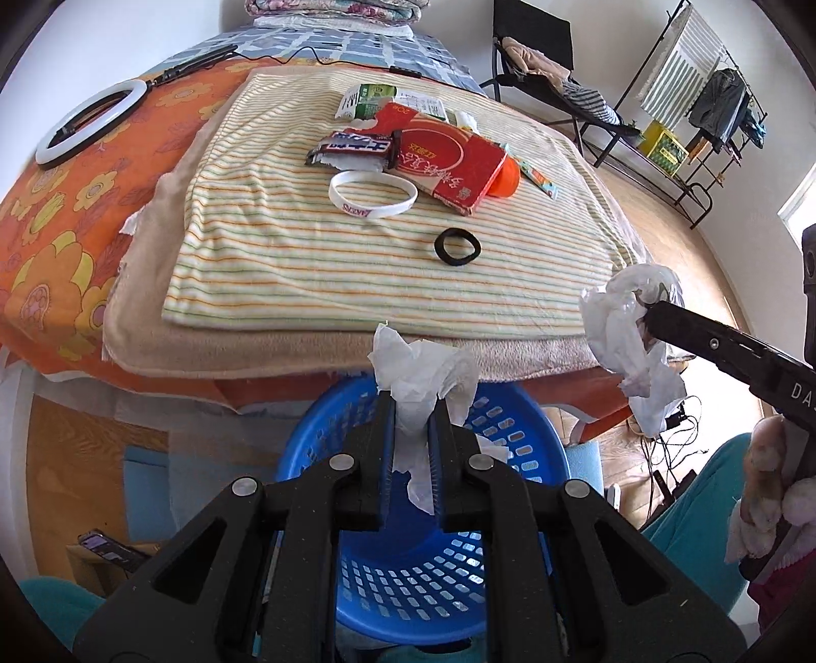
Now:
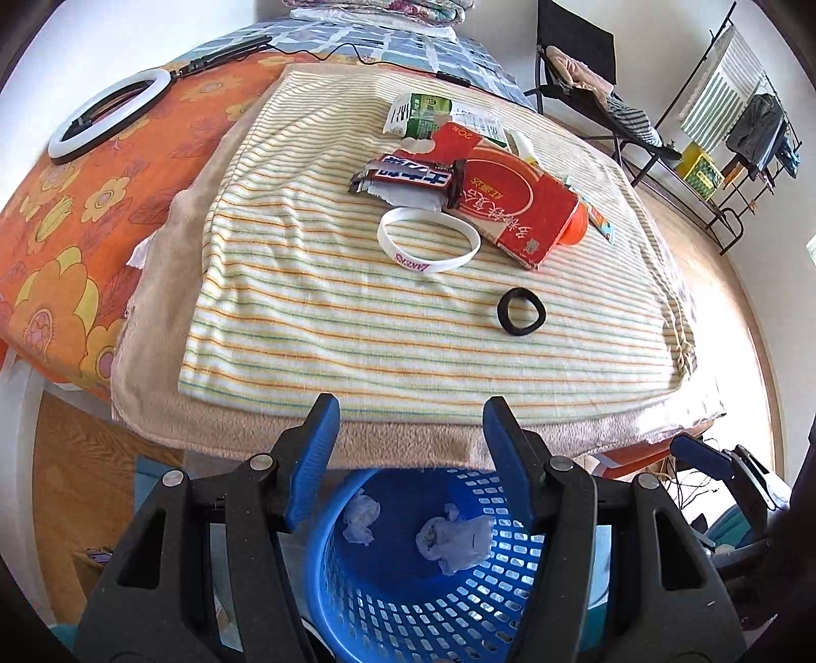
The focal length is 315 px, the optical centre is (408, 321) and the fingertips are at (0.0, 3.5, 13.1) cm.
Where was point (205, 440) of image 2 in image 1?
[183, 364]
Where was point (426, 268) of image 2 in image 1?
[369, 214]
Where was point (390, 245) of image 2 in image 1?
[339, 198]
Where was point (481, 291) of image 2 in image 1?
[420, 232]
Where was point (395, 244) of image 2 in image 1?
[344, 198]
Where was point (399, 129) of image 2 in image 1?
[348, 114]
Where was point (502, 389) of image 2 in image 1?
[441, 308]
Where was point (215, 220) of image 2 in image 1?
[195, 191]
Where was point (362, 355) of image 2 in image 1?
[315, 281]
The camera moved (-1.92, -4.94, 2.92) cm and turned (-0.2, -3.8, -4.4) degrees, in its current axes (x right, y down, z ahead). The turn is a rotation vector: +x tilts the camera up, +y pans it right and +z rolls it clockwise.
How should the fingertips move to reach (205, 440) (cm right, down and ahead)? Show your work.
In image 1: (183, 364)
Lens distortion: too large to triangulate
Depth by eye ≈ 13.7 cm
Right of the camera ≈ -11.1 cm
Down from the camera ≈ 6.5 cm
From the fingertips = (right, down, depth) - fingertips = (-11.1, 6.5, 13.7) - (0.0, 3.5, 13.1) = (-11.1, 3.0, 0.6) cm
Would closing now pinch that exact spot? no
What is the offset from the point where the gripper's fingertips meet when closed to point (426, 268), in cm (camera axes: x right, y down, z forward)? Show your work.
In image 1: (369, 214)
Lens distortion: too large to triangulate
Depth by eye ≈ 19.9 cm
Right of the camera = (x - centre x) × depth / focal length = (426 - 408) × 19.9 / 315 = 1.1 cm
Down from the camera = (y - centre y) × depth / focal length = (268 - 321) × 19.9 / 315 = -3.3 cm
From the fingertips = (right, down, depth) - fingertips = (1.1, -3.3, 19.9) - (0.0, 3.5, 13.1) = (1.1, -6.8, 6.8) cm
Would closing now pinch that exact spot? no
